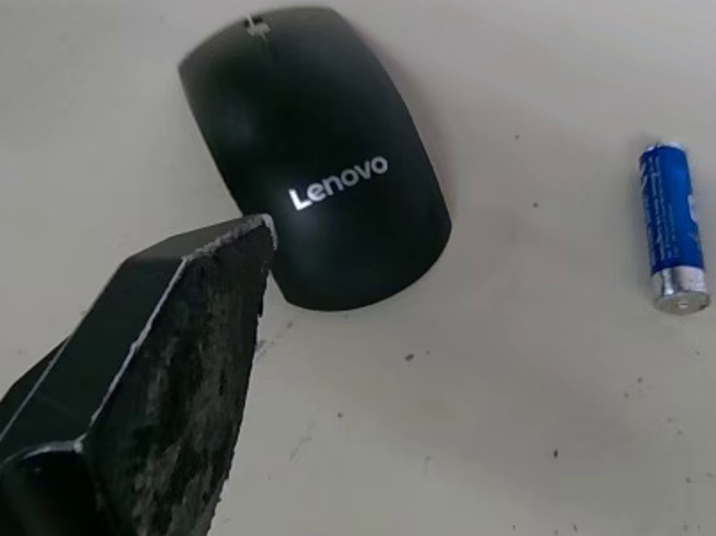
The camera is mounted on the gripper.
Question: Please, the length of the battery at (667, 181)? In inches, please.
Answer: My estimate is 2 inches.

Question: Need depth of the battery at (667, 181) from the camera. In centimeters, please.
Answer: Around 19 centimeters.

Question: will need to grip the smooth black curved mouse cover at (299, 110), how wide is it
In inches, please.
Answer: That'd be about 2 inches.

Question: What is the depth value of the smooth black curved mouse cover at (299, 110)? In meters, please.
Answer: 0.19 meters, roughly.

